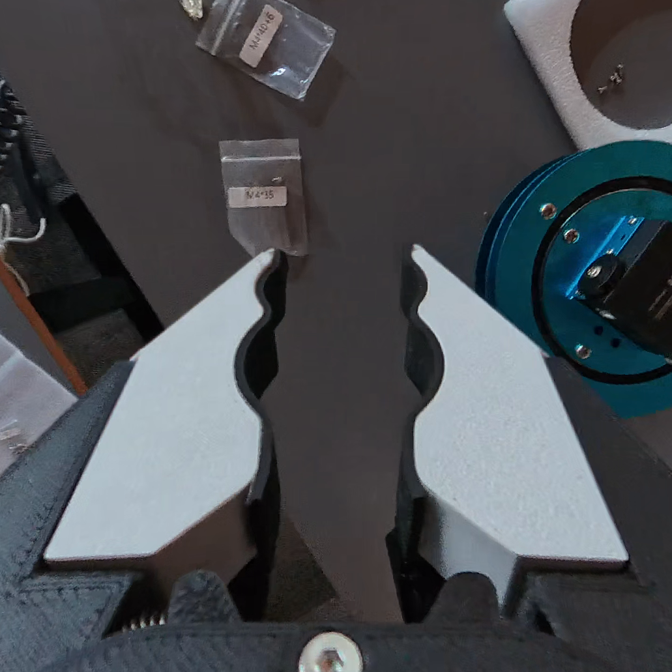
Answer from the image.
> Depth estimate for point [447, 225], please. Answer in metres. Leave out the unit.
0.29
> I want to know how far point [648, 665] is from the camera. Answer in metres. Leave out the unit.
0.06
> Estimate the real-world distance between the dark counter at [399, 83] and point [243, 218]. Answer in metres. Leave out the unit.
0.11
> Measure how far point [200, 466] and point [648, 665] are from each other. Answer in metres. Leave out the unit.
0.06
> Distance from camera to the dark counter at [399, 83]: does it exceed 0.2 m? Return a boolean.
true
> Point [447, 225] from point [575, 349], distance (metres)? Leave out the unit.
0.10
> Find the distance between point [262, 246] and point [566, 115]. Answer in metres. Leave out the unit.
0.18
